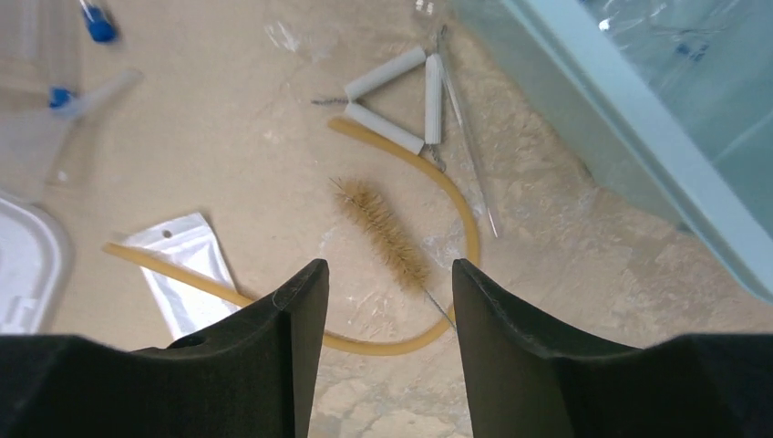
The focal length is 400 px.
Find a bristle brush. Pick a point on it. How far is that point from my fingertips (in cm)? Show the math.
Where the fingertips would meet: pixel (389, 266), depth ≈ 15.0 cm
Bristle brush: pixel (361, 201), depth ≈ 27.1 cm
Forward = object depth - fingertip depth = 27.1 - 15.0 = 12.1 cm
Right of the fingertips ≈ -2.1 cm
Down from the fingertips ≈ -3.2 cm
Straight-line distance = sqrt(forward^2 + right^2 + down^2) = sqrt(12.1^2 + (-2.1)^2 + (-3.2)^2) = 12.7 cm
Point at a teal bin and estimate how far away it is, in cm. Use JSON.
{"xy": [661, 49], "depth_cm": 24.6}
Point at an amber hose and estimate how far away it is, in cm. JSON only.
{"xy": [143, 259], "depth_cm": 28.0}
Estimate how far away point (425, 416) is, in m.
0.302
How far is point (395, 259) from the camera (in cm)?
27.8
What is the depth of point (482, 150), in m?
0.263
